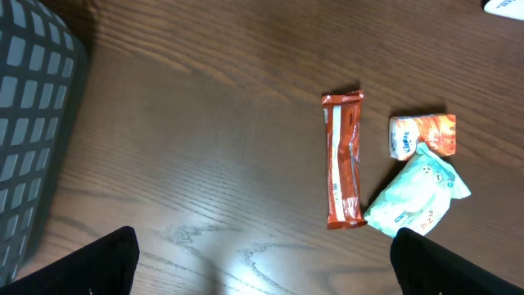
Using screen coordinates where y increases downward, is the dy needed to move a cursor from the brown-orange snack bar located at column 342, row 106 to the teal packet located at column 410, row 206 negative or positive? Return JSON.
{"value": "positive"}

Suppose a straight sweep across the picture passes the brown-orange snack bar and then the small orange packet located at column 430, row 129. Does it end on the left or right side? Return JSON.
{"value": "right"}

In image pixels, stepping by dx = x of the brown-orange snack bar minus x of the small orange packet located at column 430, row 129 moves you which way, left or right? Return JSON.
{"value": "left"}

Which side of the teal packet located at column 410, row 206 would you tap to send it away from the middle of the picture, right or left? Return JSON.
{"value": "left"}

